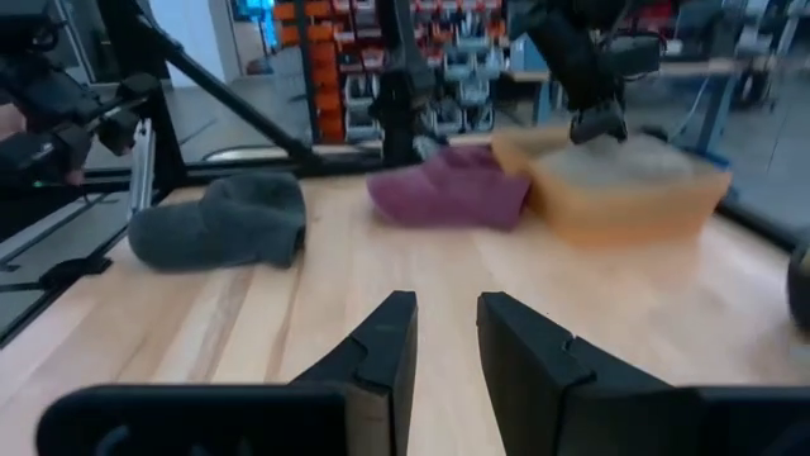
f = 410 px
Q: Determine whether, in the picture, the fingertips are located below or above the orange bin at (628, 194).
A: below
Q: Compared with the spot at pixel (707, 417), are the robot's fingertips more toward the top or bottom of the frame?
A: top
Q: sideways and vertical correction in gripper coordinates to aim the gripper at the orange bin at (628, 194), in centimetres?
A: right: 22 centimetres / down: 6 centimetres
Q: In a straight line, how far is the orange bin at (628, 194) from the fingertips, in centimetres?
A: 40 centimetres
